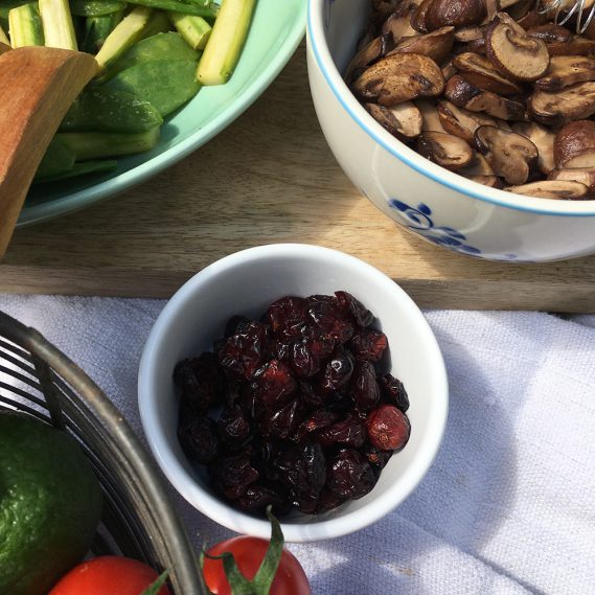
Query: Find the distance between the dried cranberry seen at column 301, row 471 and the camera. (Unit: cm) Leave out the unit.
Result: 34.9
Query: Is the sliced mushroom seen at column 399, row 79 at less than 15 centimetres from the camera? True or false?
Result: False.
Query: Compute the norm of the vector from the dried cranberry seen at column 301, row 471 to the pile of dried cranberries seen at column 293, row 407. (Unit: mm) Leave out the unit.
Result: 19
